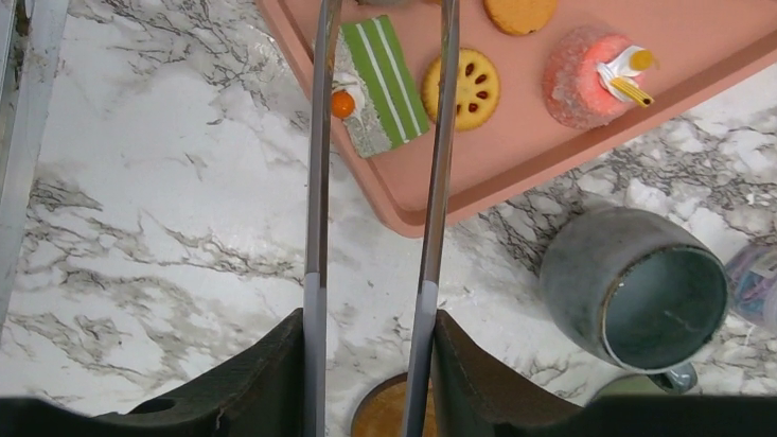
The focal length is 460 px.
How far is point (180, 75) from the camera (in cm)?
26.8
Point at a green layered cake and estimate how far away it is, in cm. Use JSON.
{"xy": [387, 121], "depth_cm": 23.4}
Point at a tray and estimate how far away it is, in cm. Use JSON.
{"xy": [714, 39], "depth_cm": 27.9}
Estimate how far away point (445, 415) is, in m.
0.105
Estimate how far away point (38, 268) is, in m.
0.293
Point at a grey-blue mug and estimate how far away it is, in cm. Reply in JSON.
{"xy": [637, 248], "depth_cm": 24.7}
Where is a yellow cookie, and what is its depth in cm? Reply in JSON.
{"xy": [477, 94], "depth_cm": 26.6}
